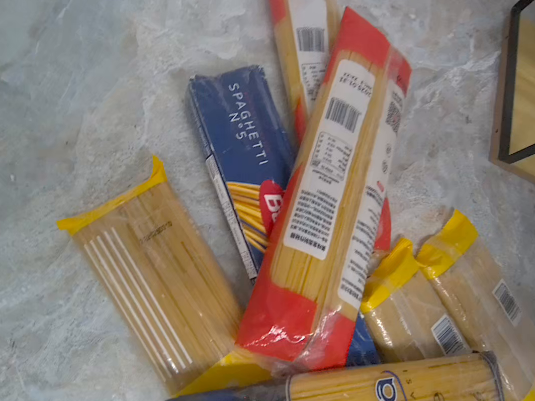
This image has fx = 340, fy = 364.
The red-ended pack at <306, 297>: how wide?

8.2 cm

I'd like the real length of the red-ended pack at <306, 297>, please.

27.8 cm

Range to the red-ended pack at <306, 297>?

24.3 cm

